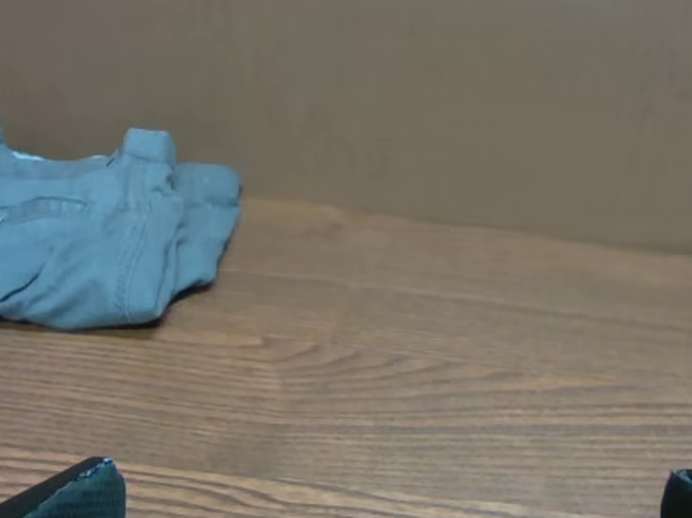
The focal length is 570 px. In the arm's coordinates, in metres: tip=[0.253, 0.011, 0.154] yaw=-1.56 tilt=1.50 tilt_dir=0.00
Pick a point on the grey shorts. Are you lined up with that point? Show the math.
Grey shorts: pixel (63, 245)
Going straight down, the gripper lands: below the picture
Offset right in the picture ≈ -0.226 m
Offset up in the picture ≈ 0.303 m
Picture right, in the arm's axes = (cos(yaw), sin(yaw)) = (cos(-1.56), sin(-1.56)) = (0.011, -1.000)
Picture up, in the arm's axes = (-sin(yaw), cos(yaw)) = (1.000, 0.011)
Move = offset right × picture right + offset up × picture up = -0.226 × (0.011, -1.000) + 0.303 × (1.000, 0.011) = (0.301, 0.229) m
Goal = tip + move = (0.253, 0.011) + (0.301, 0.229) = (0.554, 0.240) m
Distance to move = √(0.301² + 0.229²) = 0.378 m
Lined up (within 0.02 m)? 0.378 ≥ 0.02, so no
